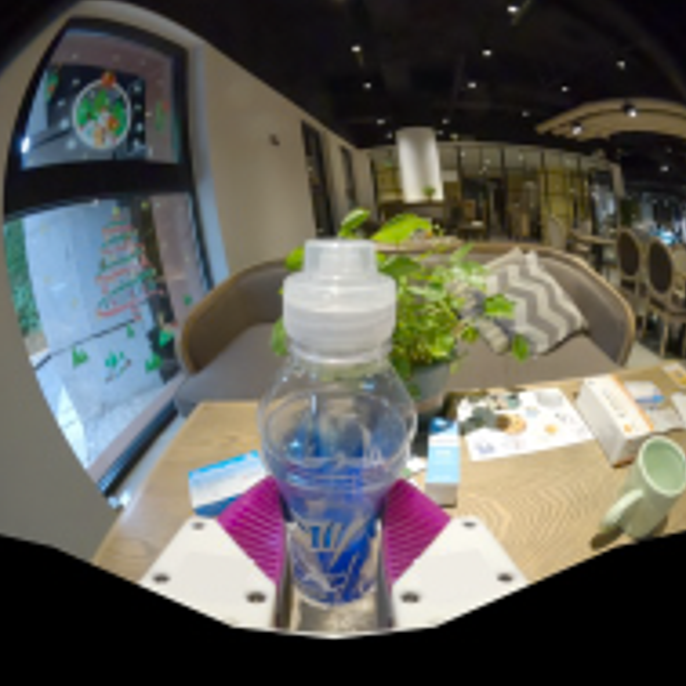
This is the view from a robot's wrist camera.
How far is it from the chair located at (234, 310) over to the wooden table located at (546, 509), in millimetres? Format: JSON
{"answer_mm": 1426}

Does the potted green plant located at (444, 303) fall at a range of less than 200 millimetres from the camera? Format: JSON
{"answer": false}

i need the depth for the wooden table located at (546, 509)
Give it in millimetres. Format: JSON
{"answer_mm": 270}

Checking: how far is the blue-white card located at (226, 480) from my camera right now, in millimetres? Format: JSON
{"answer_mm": 349}

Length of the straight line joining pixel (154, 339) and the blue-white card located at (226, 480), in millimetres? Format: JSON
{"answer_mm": 1101}

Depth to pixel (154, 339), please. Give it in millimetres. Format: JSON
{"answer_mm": 1200}

